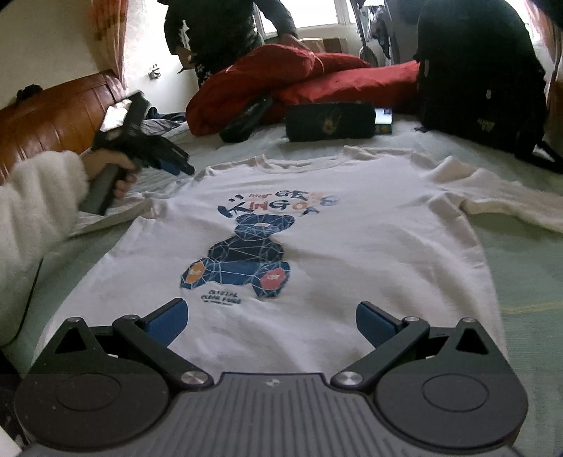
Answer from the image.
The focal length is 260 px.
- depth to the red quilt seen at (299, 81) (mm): 766
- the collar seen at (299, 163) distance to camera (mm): 417
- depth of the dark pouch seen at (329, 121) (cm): 51.1
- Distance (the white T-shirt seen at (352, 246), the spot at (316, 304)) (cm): 6.7
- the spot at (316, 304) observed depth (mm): 179
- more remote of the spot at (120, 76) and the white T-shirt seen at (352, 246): spot at (120, 76)
